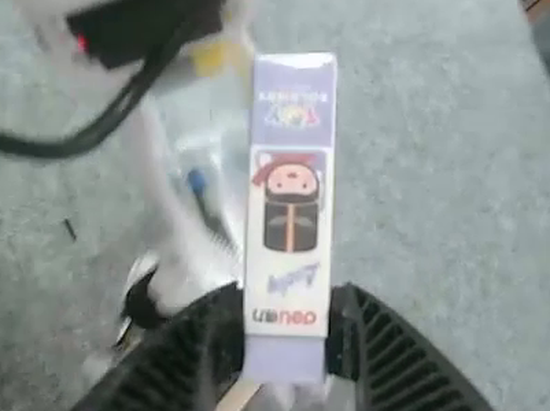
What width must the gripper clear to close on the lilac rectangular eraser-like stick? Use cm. 1.7 cm
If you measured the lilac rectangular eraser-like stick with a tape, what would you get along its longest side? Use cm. 6.7 cm
